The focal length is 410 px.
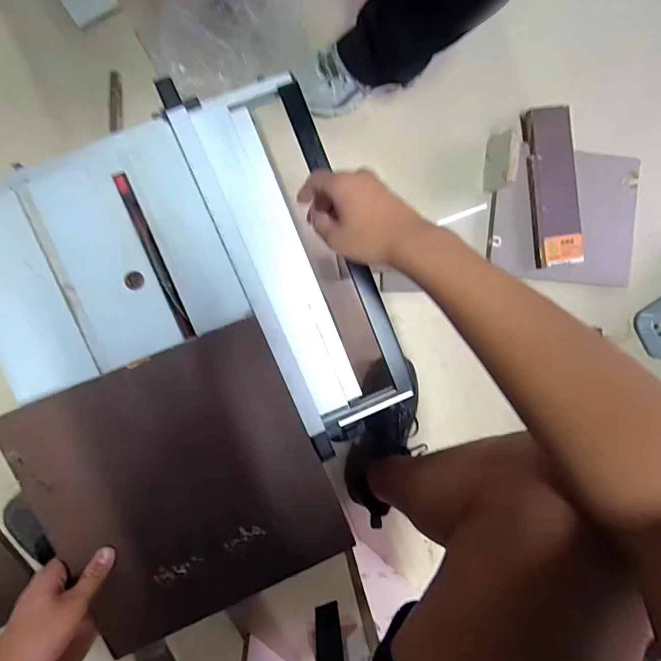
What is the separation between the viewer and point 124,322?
0.460 metres

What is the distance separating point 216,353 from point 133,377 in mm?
91

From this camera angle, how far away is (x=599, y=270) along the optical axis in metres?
0.867

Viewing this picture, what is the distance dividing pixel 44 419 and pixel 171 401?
12.6 cm

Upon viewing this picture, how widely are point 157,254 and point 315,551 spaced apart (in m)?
0.382

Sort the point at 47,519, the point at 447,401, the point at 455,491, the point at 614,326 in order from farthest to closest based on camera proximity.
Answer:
the point at 614,326
the point at 447,401
the point at 47,519
the point at 455,491

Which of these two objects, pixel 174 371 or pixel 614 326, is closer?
pixel 174 371

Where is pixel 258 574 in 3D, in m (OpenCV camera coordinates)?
(-0.083, 0.281, 0.464)

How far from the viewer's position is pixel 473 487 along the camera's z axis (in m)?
0.370

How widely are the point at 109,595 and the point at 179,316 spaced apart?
0.320m

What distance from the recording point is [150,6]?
70.3 centimetres

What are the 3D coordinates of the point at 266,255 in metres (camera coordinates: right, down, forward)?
(-0.073, -0.085, 0.461)

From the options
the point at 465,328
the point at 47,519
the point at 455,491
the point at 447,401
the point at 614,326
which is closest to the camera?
the point at 465,328

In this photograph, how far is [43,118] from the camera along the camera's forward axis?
734mm

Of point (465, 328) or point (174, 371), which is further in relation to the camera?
point (174, 371)

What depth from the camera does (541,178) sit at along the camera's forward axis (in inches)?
30.38

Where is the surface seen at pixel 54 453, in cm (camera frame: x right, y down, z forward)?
(-29.6, 13.2, 43.3)

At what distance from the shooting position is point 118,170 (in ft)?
1.458

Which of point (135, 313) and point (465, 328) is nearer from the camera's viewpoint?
point (465, 328)

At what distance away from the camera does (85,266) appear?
17.45 inches

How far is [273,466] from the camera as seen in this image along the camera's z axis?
463 mm

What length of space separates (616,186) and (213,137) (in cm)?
81.4

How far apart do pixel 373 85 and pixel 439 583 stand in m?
0.742
